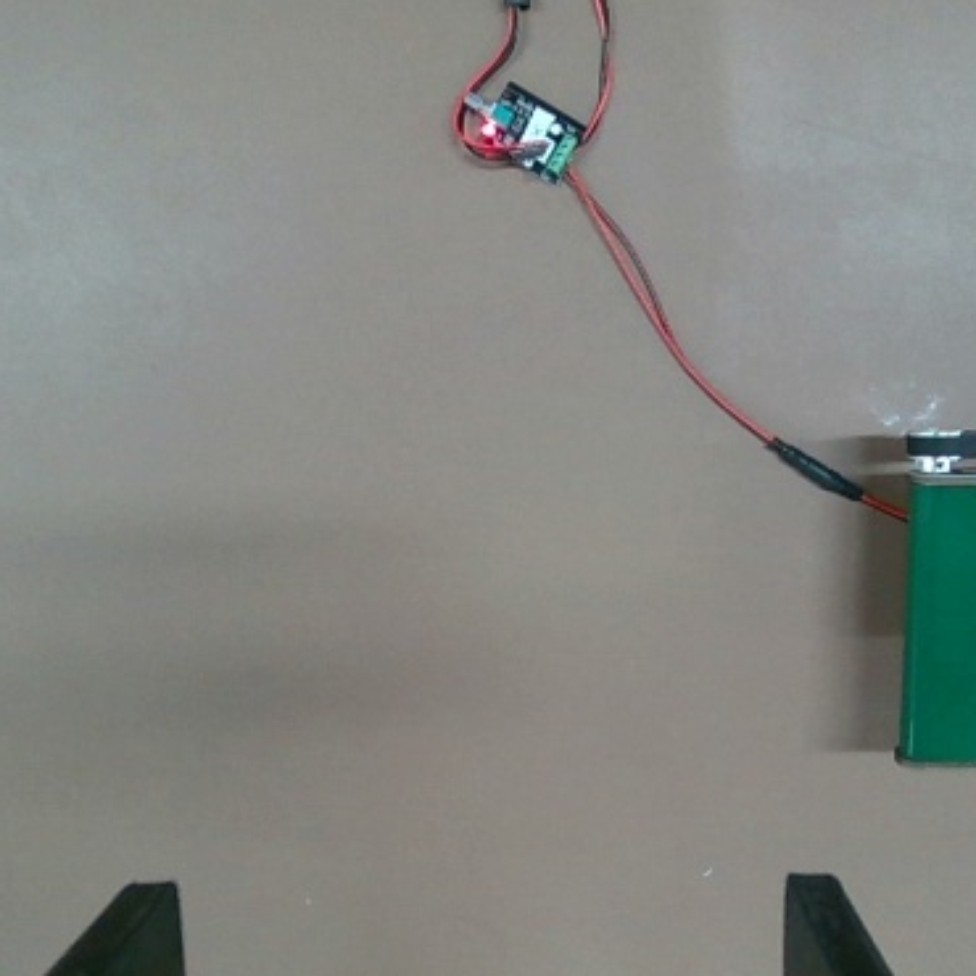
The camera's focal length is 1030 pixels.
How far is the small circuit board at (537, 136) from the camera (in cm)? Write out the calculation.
Physical size: about 5.1 cm
Opposite edges: (490, 108), (572, 157)
Size in pixels = sqrt((572 - 490)^2 + (157 - 108)^2) = 96 px
Depth = focal length * physical size / size in pixels = 1030 * 5.1 / 96 = 54.7 cm
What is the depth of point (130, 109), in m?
0.564
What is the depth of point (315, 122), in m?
0.562
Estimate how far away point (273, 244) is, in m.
0.575
